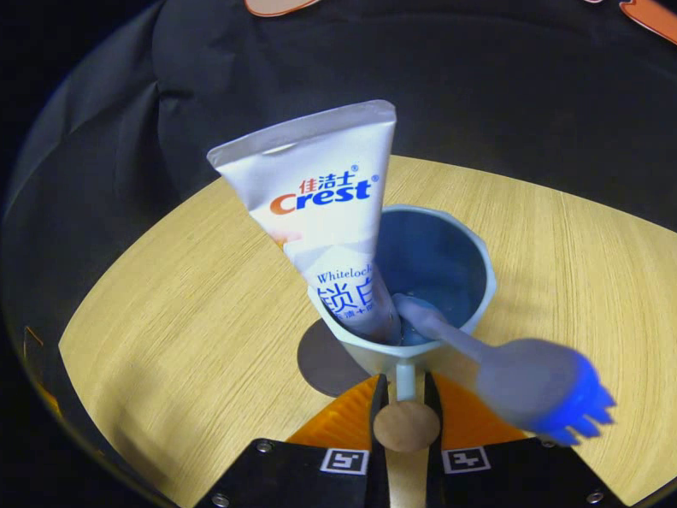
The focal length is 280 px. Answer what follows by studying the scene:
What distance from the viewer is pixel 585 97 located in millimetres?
173

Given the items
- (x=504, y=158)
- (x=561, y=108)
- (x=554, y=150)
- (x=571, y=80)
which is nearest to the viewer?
(x=571, y=80)

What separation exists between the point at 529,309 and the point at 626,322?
0.12 m

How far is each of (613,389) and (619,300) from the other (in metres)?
0.12

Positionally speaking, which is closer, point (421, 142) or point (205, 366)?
point (205, 366)

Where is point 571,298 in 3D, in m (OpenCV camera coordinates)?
(0.223, 0.050, 0.193)

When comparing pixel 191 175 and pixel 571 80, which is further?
pixel 191 175

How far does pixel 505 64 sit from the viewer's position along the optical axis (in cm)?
20.8

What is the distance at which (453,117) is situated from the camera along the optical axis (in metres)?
0.33

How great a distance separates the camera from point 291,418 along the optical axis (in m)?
0.18

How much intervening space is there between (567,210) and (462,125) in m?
0.21

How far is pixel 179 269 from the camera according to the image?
0.34 metres

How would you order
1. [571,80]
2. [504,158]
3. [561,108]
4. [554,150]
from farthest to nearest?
[504,158]
[554,150]
[561,108]
[571,80]

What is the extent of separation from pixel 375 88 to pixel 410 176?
17.3cm

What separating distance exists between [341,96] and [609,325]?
1.706 ft

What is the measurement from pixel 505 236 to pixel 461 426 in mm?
269

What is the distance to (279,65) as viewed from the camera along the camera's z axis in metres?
0.39

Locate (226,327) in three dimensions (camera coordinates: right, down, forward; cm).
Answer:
(-11.8, 8.2, 25.4)

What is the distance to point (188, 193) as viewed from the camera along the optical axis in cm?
61.0

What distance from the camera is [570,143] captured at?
0.24 m

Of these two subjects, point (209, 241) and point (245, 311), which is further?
point (209, 241)

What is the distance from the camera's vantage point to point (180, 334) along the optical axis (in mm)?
258

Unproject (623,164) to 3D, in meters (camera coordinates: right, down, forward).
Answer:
(0.375, -0.150, 0.199)
